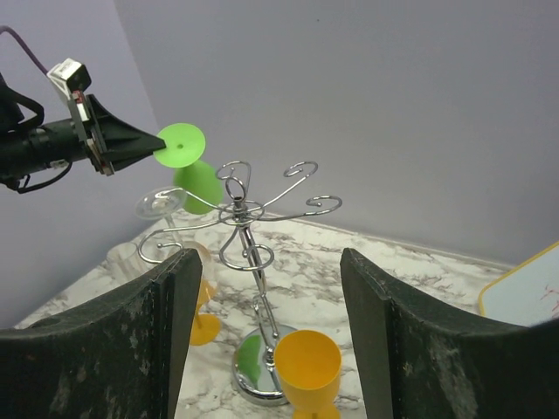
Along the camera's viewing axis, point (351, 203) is 851 millimetres out.
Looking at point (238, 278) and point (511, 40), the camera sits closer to point (511, 40).
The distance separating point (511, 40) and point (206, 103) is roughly 671 millimetres.
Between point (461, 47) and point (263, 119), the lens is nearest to point (461, 47).
